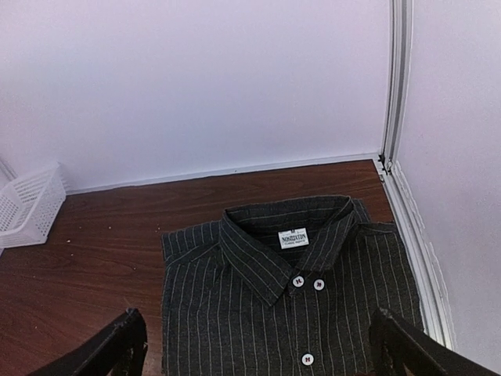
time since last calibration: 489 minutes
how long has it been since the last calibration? it's been 489 minutes since the last calibration.
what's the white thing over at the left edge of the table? a white plastic basket
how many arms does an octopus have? an octopus has eight arms.
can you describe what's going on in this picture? a dark pinstriped shirt is laid out on a brown wood-look tabletop, with its collar and a few white buttons showing. there's a white plastic basket off to the left and pale walls around the table. two dark gripper tips poke in at the bottom.
Would a 0.3 m advance of the TCP along its approach vector fall short of the black pinstriped shirt near (290, 305)? Answer yes or no. no
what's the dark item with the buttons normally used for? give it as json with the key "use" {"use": "wearing on the upper body"}
Left/right offset of the black pinstriped shirt near (290, 305) with respect to the end effector? Tell me briefly. I'd say 0.033 m to the right.
